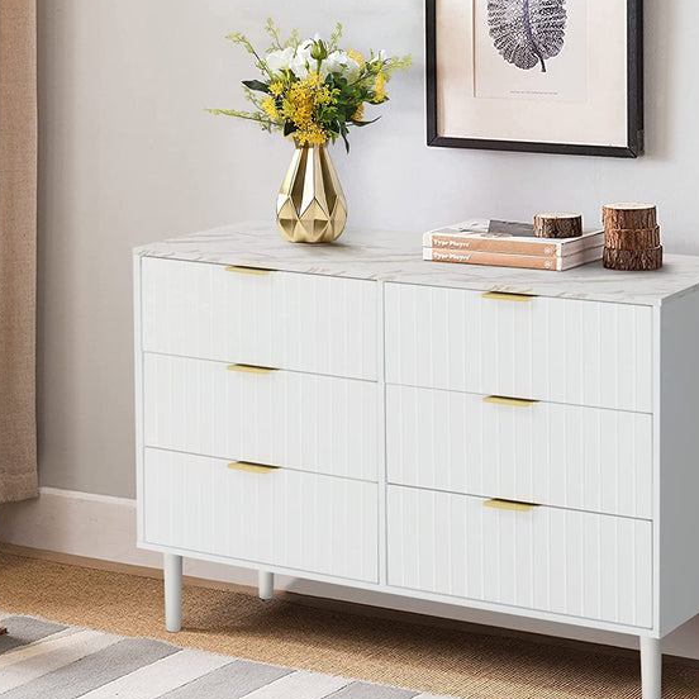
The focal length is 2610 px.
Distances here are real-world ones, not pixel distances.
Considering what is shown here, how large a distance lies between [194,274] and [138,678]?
2.46ft

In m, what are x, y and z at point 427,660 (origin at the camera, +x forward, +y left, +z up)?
(4.96, -0.15, -0.59)

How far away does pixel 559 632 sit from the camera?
16.8 feet

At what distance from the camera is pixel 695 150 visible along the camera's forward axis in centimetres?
473

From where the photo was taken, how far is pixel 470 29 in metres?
4.95

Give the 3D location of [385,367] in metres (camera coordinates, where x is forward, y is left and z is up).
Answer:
(4.58, -0.06, -0.03)

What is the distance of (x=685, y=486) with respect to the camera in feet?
14.2

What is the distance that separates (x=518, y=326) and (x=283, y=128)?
0.80 metres

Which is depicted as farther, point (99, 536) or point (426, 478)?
point (99, 536)

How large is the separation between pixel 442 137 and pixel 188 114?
2.35ft

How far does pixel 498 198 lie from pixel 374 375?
617mm

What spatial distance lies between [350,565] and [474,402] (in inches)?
18.5

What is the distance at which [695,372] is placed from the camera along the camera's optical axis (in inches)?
170

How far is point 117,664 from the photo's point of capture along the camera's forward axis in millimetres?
4874

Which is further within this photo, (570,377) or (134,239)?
(134,239)

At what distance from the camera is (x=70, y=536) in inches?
236

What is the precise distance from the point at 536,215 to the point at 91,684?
45.8 inches

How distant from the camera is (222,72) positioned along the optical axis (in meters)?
5.45

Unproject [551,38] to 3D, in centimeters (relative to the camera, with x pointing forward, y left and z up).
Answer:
(483, -37, 58)

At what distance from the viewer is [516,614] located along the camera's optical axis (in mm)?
4672
